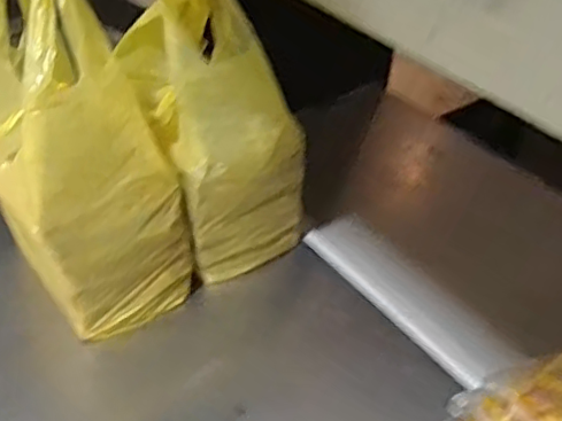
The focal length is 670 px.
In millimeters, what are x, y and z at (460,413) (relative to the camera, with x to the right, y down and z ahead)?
(142, 164, 548)

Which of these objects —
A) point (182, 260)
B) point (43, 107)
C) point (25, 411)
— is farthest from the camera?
point (182, 260)

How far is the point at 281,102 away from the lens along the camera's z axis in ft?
2.278

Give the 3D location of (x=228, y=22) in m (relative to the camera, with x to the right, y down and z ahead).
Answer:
(-0.054, -0.180, 0.674)

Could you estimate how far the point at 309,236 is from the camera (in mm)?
860

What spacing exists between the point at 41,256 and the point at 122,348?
14.5 cm

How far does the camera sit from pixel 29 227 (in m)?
0.618

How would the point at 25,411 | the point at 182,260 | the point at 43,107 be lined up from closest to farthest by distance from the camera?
the point at 43,107 → the point at 25,411 → the point at 182,260

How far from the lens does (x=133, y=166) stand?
2.077 feet

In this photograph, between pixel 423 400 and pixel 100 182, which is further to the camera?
pixel 423 400

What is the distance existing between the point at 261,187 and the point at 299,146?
0.196ft

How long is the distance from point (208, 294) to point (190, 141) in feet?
0.630

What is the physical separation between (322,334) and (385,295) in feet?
0.348

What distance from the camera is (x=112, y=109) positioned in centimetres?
60.3

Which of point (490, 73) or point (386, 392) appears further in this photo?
point (386, 392)

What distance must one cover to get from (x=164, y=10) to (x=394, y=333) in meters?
0.413

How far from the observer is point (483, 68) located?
59.3cm

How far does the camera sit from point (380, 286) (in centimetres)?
82.7

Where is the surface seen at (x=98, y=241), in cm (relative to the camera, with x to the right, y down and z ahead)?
(-17.9, 3.0, 63.8)

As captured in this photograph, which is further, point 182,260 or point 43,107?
point 182,260

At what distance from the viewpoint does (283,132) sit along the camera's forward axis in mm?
709

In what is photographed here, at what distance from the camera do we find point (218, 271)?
0.776m

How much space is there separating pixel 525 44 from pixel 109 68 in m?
0.339
